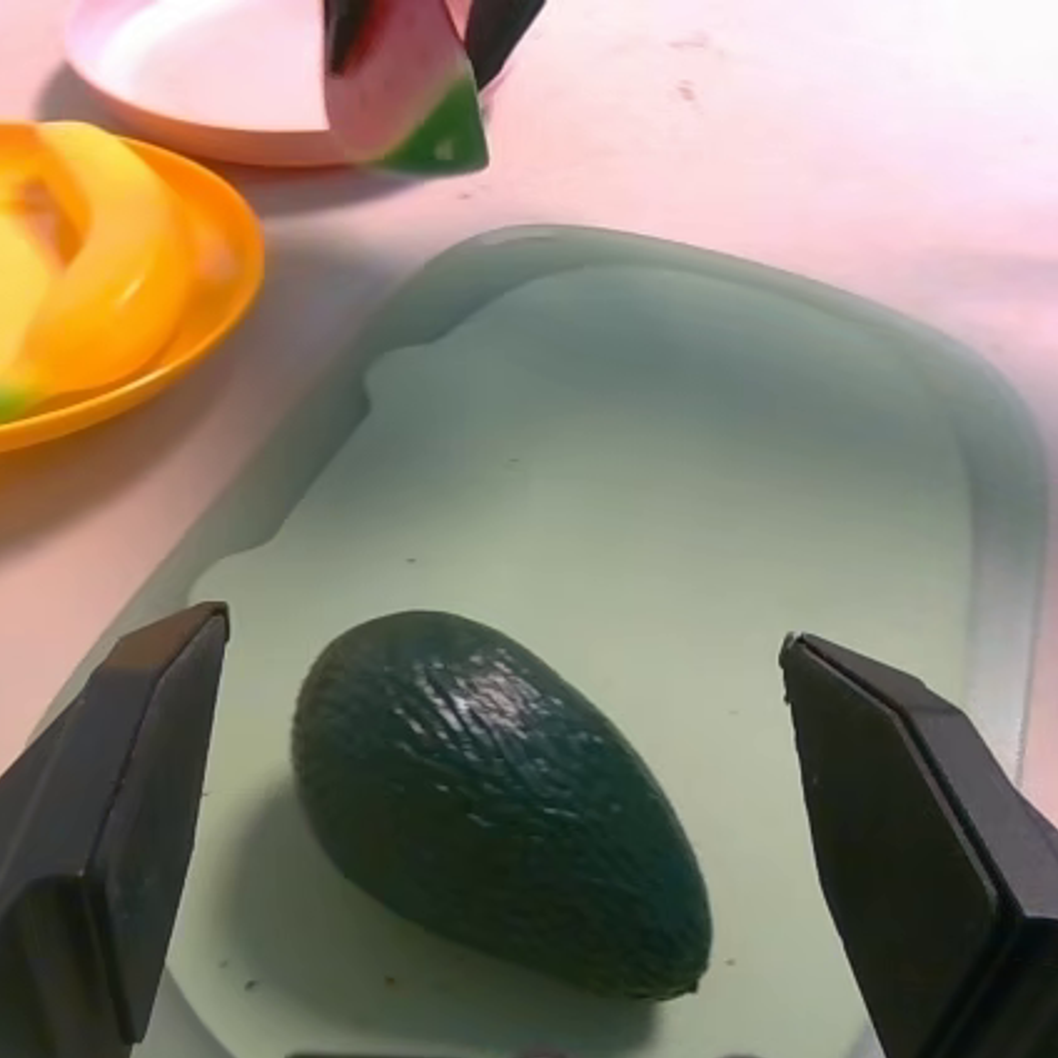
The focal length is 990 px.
Imagine showing someone this image flipped left-to-right; which object would they see farther left, the avocado or the banana?

the avocado

When adding a border on one side to centre the banana, which side is left without a border, right or left?

right

For the avocado and the banana to be equally far from the camera by moving only the banana, should the banana go away from the camera or toward the camera?

toward the camera

